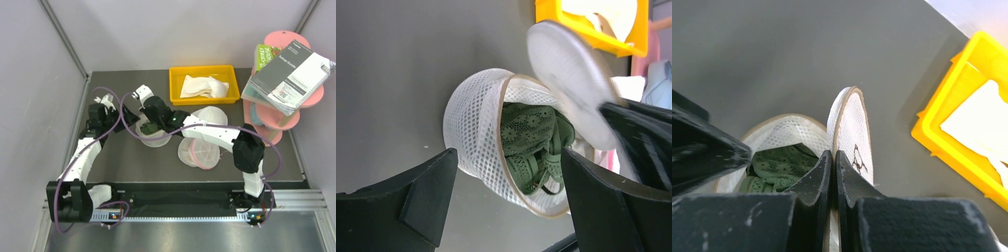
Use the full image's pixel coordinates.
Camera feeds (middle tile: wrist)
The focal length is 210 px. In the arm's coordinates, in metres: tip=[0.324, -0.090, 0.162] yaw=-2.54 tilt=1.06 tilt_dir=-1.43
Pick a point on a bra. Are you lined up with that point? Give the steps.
Bra: pixel (530, 136)
Going straight down, the gripper lands at: (467, 147)
Offset right in the image ≈ 0.056 m
Offset up in the image ≈ 0.010 m
Image right, in the arm's axes = (cos(yaw), sin(yaw)) = (cos(-2.54), sin(-2.54)) = (-0.824, -0.566)
Image up, in the arm's axes = (-sin(yaw), cos(yaw)) = (0.566, -0.824)
Move = offset right * image right + offset up * image up = 0.056 * (-0.824, -0.566) + 0.010 * (0.566, -0.824) = (-0.040, -0.040) m
Target = tip + move = (0.324, -0.090) + (-0.040, -0.040) = (0.284, -0.130) m
Length of the move = sqrt((-0.040)^2 + (-0.040)^2) = 0.057 m
Lined up (within 0.02 m)? 0.057 >= 0.02, so no
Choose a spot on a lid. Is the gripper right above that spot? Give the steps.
Lid: pixel (572, 84)
Going straight down, the gripper lands at: (467, 147)
Offset right in the image ≈ 0.065 m
Offset up in the image ≈ 0.057 m
Image right, in the arm's axes = (cos(yaw), sin(yaw)) = (cos(-2.54), sin(-2.54)) = (-0.824, -0.566)
Image up, in the arm's axes = (-sin(yaw), cos(yaw)) = (0.566, -0.824)
Move = offset right * image right + offset up * image up = 0.065 * (-0.824, -0.566) + 0.057 * (0.566, -0.824) = (-0.021, -0.084) m
Target = tip + move = (0.324, -0.090) + (-0.021, -0.084) = (0.303, -0.174) m
Length of the move = sqrt((-0.021)^2 + (-0.084)^2) = 0.087 m
Lined up (within 0.02 m)? 0.087 >= 0.02, so no
